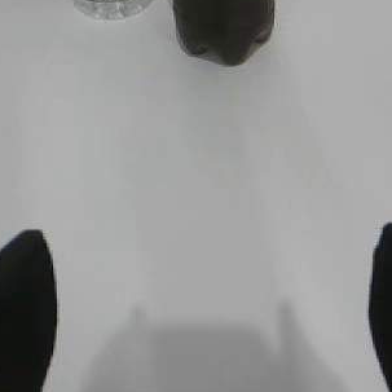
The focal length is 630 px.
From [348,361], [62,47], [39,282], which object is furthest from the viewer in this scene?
[62,47]

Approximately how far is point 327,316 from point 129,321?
0.085 meters

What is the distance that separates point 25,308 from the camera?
0.352ft

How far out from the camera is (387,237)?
11.1 cm

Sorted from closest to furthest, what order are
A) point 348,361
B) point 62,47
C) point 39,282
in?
point 39,282
point 348,361
point 62,47

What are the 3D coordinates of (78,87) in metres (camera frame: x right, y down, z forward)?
(-0.066, -0.061, 0.356)

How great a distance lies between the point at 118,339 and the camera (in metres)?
0.278

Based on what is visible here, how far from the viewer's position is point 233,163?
0.318 meters

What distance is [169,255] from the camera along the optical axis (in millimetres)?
295

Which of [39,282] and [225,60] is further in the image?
[225,60]

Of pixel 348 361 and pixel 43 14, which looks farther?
pixel 43 14

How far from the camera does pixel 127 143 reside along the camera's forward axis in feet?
1.087

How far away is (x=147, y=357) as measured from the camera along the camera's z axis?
27.2cm

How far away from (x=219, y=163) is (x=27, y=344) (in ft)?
0.713

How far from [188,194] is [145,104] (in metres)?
0.064

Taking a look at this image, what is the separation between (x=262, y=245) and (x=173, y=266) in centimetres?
4.2

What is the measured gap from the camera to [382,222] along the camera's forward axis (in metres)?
0.293

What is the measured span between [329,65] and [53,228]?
17.1 centimetres

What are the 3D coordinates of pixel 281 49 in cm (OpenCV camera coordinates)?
(4.9, -8.3, 35.6)

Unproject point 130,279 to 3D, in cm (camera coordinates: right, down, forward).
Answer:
(-3.0, 3.8, 29.1)

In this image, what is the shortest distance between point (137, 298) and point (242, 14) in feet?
0.504

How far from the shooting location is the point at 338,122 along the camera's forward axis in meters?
0.325
